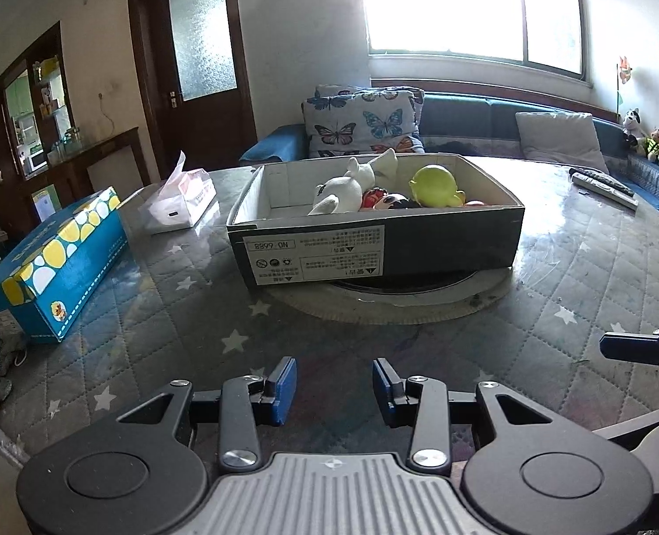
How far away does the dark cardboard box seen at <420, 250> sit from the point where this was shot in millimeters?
Looks like 284 mm.
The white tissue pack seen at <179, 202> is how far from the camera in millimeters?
I'd estimate 431 mm.
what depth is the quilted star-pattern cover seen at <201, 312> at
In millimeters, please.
The depth is 290 mm.
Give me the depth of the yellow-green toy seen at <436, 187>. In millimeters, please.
I'd say 320 mm.
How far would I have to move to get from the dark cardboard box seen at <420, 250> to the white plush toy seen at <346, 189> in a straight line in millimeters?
About 107 mm.
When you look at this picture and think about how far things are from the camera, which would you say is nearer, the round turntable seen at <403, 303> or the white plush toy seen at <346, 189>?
The round turntable.
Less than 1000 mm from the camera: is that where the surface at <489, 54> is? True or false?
False
